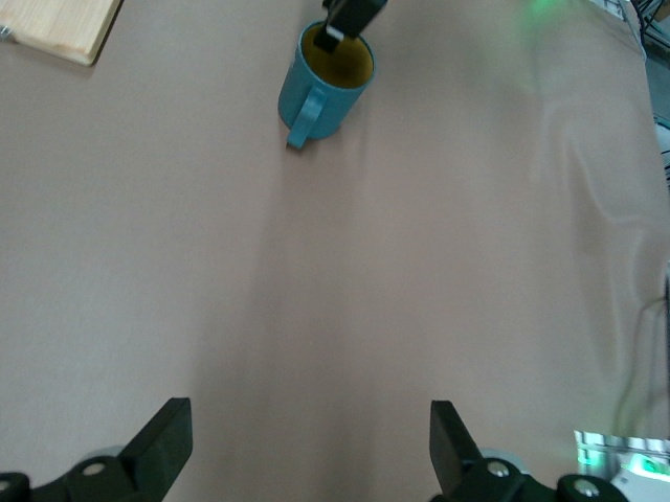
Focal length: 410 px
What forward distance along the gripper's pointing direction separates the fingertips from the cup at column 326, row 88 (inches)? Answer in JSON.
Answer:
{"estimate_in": 9.5}
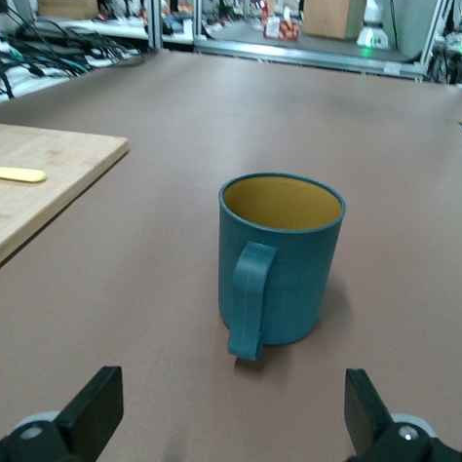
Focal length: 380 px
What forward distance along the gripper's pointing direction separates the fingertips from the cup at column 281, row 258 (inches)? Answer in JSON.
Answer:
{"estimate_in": 2.2}
